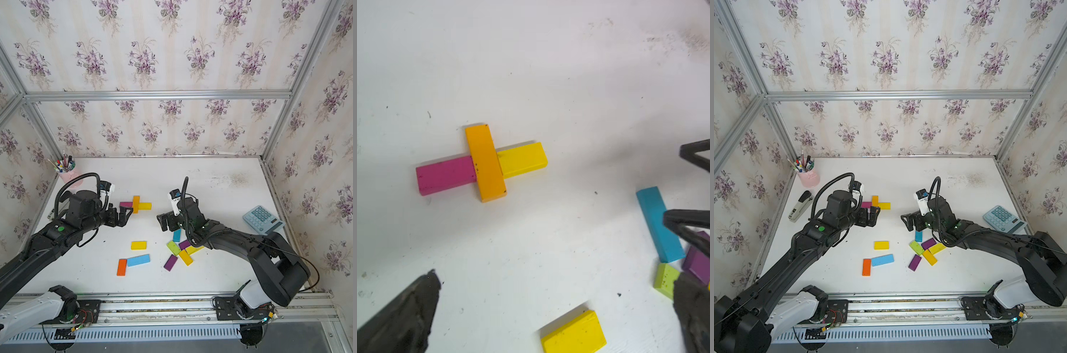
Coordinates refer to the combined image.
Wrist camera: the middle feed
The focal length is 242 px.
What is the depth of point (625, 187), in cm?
34.6
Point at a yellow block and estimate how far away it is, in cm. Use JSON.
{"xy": [522, 158], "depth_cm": 30.8}
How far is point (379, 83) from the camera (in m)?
0.315
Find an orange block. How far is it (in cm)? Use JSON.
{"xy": [486, 162], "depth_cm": 29.2}
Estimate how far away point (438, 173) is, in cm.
27.3
